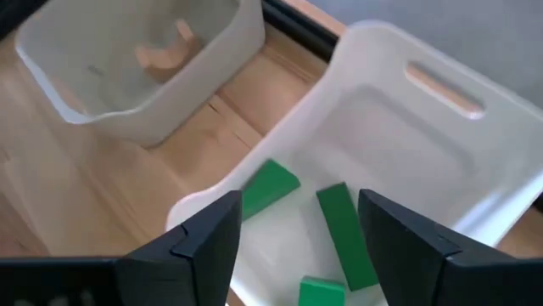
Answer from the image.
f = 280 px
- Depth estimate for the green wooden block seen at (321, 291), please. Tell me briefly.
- Depth: 183 mm.
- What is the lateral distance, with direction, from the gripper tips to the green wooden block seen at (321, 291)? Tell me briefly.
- Approximately 19 mm to the right.
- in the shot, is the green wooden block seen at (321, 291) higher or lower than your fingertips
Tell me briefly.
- The green wooden block seen at (321, 291) is lower in the shot.
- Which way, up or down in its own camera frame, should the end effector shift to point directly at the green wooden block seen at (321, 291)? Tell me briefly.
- Down.
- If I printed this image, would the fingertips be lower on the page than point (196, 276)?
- No.
